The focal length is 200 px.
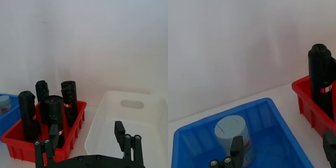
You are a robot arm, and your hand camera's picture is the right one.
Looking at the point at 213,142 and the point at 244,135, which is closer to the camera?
the point at 244,135

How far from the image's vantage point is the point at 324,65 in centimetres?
29.3

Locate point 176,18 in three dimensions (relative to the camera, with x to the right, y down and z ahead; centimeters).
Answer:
(-13.7, -11.9, 36.9)

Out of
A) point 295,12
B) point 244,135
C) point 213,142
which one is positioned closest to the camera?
point 244,135

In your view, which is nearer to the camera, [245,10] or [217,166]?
[217,166]

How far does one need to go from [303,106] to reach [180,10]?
0.298 m

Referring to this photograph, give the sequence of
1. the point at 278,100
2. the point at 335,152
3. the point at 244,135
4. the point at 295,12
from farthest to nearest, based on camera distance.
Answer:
the point at 278,100 → the point at 295,12 → the point at 244,135 → the point at 335,152

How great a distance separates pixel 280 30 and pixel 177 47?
216mm

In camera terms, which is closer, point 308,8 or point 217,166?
point 217,166

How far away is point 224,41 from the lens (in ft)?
1.349

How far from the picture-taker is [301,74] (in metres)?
0.503

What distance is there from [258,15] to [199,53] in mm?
144

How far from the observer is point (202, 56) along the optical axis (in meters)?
0.413

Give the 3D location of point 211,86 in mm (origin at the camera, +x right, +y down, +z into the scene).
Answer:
(-89, 6, 451)

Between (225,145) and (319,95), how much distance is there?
0.565ft

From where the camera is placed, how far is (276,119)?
327mm

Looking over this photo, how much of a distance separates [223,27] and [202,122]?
0.617 ft

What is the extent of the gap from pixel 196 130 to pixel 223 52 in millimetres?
166

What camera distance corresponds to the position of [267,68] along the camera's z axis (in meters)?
0.468

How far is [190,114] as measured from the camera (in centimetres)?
46.8

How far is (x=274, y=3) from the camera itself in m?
0.400

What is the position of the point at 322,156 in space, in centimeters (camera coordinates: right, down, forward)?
(12.0, 12.3, 32.4)

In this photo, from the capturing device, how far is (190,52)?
1.324 feet
